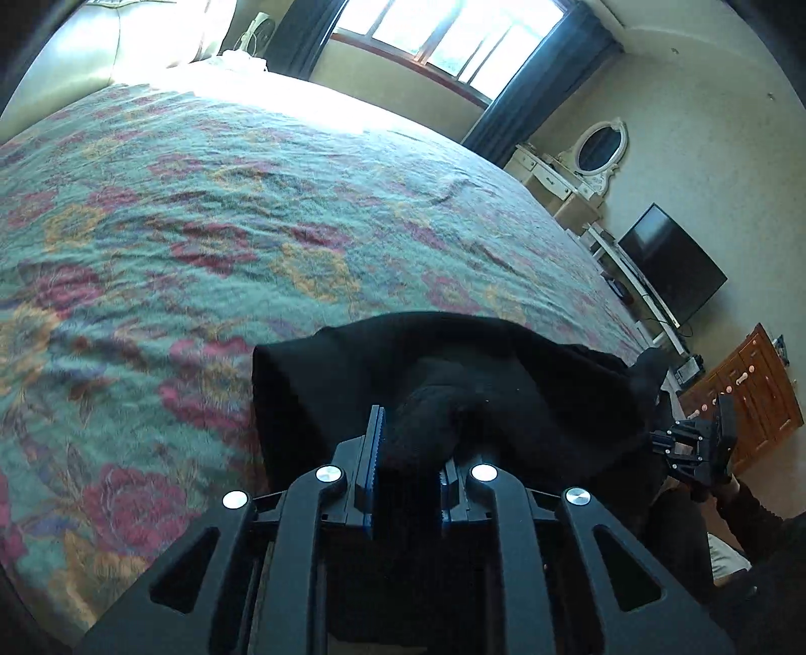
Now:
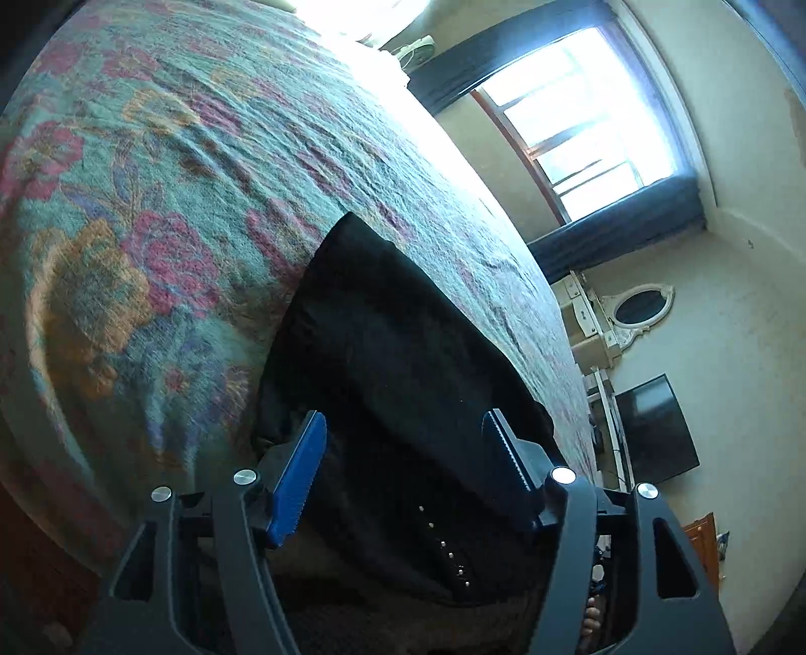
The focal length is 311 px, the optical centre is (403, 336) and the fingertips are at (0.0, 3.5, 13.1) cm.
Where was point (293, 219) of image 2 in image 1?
[208, 353]
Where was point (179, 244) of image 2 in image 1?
[132, 497]
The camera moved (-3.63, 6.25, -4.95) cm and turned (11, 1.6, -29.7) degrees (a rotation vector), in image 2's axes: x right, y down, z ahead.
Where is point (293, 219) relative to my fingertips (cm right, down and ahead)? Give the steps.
Match in image 1: (208, 353)
Lens distortion: too large to triangulate
Depth ≈ 20.2 cm
Right of the camera ≈ -7.9 cm
Down from the camera ≈ -8.3 cm
From the fingertips = (right, down, depth) - fingertips = (-7.9, -8.3, 20.2) - (0.0, 3.5, 13.1) = (-7.9, -11.8, 7.1) cm
Between the fingers? no
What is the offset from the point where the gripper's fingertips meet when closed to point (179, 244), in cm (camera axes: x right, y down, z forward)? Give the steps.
Match in image 1: (132, 497)
Lens distortion: too large to triangulate
Depth ≈ 12.1 cm
Right of the camera ≈ -11.3 cm
Down from the camera ≈ -4.6 cm
From the fingertips = (right, down, depth) - fingertips = (-11.3, -4.6, 12.1) - (0.0, 3.5, 13.1) = (-11.3, -8.1, -1.0) cm
Between the fingers? no
